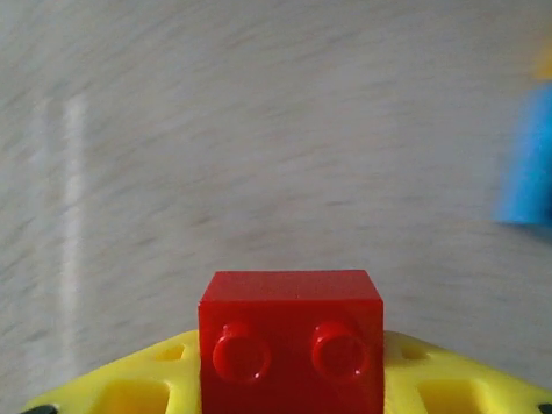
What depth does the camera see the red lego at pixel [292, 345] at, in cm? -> 7.3 cm
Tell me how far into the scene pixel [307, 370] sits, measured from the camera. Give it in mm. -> 73 mm
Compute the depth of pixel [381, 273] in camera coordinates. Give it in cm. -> 18.7 cm
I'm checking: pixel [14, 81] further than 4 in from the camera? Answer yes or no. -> yes
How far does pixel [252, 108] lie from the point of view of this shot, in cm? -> 19.2 cm
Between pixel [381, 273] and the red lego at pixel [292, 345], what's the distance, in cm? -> 12.1 cm
